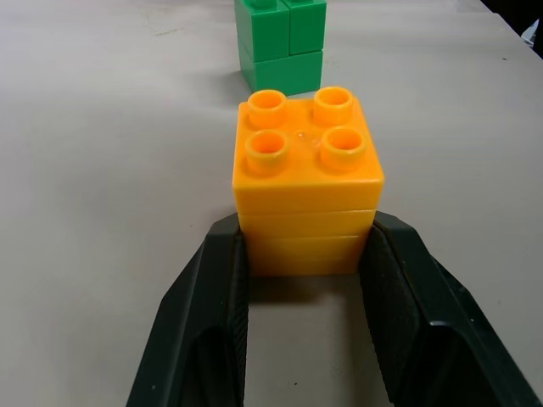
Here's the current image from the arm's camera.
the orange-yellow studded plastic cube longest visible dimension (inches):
1.9
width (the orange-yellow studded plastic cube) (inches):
1.3
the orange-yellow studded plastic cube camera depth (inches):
2.9
